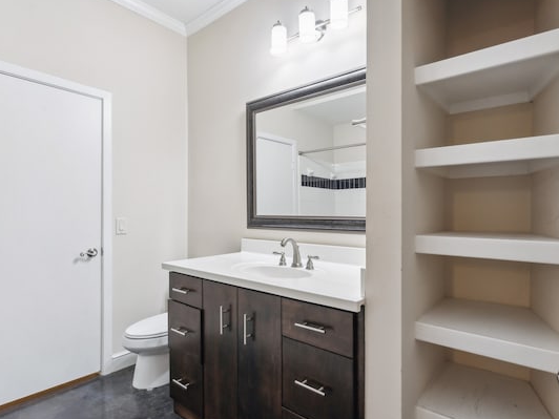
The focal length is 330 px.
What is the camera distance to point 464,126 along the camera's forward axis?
1281 millimetres

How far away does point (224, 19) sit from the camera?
2450mm

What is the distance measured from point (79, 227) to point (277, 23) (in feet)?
6.04

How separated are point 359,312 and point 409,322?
0.51ft

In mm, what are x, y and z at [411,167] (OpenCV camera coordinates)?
(419, -134, 1029)

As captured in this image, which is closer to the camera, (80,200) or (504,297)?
(504,297)

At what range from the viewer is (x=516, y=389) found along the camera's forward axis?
1128 millimetres

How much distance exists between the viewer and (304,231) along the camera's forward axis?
6.54ft

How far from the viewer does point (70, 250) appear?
7.03ft

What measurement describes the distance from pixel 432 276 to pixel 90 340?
2.24 metres

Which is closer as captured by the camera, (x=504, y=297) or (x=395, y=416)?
(x=395, y=416)

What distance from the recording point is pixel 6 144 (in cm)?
188

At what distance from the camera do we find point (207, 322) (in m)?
1.60

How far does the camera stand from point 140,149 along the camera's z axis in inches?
97.9

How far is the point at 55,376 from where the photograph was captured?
2090 millimetres

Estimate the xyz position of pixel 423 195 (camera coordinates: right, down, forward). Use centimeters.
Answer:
(50, -5, 111)

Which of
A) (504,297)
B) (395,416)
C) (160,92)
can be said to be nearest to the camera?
(395,416)

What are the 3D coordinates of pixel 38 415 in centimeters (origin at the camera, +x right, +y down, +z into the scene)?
(-138, 117, 187)

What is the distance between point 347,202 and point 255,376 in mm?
978

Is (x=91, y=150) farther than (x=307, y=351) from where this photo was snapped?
Yes

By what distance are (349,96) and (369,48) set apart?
73 cm

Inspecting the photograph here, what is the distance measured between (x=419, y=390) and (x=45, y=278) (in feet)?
7.09

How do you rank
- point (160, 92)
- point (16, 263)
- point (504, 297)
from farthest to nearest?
point (160, 92), point (16, 263), point (504, 297)
